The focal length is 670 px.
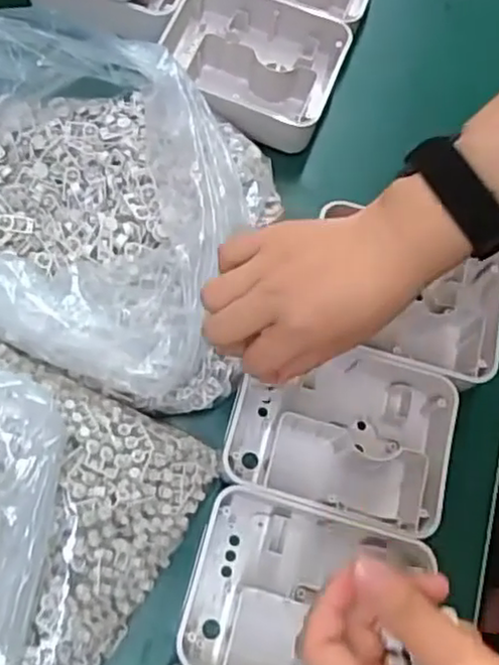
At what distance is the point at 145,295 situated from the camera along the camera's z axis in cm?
40.1

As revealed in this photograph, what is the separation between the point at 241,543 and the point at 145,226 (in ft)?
0.680

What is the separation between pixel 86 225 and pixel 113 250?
3.0 cm

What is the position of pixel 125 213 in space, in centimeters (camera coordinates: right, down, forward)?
(-8.3, -8.0, 43.9)

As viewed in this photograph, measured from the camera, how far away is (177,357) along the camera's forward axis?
0.387 metres

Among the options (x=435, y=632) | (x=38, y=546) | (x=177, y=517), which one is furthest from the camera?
(x=177, y=517)

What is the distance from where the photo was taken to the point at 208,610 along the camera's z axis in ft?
1.320

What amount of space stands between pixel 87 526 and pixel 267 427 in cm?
13.0

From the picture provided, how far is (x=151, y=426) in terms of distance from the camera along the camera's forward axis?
1.322ft

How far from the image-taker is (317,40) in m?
0.509

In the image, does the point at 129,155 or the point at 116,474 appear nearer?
the point at 116,474

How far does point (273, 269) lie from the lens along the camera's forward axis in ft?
1.124

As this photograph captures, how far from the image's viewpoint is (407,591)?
0.272 m

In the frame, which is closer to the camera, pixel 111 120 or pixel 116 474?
pixel 116 474

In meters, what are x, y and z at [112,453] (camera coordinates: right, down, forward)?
(-0.077, 0.067, 0.375)

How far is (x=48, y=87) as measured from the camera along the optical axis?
0.468 m

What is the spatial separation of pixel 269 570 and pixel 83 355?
170mm

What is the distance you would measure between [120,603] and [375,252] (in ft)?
0.774

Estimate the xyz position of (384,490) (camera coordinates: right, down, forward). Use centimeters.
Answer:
(8.3, 9.7, 43.6)

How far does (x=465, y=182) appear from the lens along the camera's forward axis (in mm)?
339

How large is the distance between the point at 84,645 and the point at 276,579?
11.6 cm

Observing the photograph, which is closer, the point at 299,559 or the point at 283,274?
the point at 283,274

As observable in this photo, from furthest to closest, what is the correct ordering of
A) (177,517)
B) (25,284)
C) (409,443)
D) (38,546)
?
(409,443), (177,517), (25,284), (38,546)
